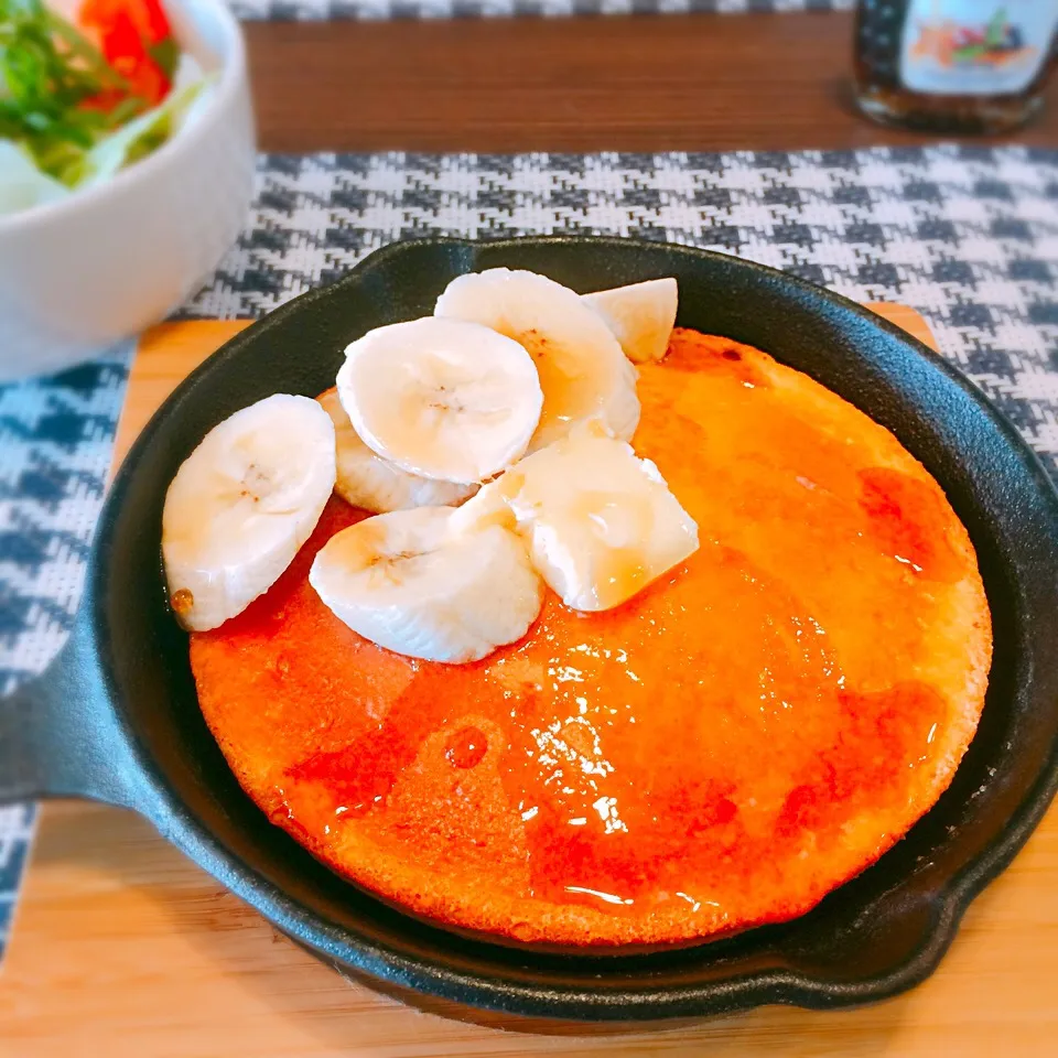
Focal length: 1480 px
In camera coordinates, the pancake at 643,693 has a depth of 24 cm.
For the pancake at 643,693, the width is 12 cm.
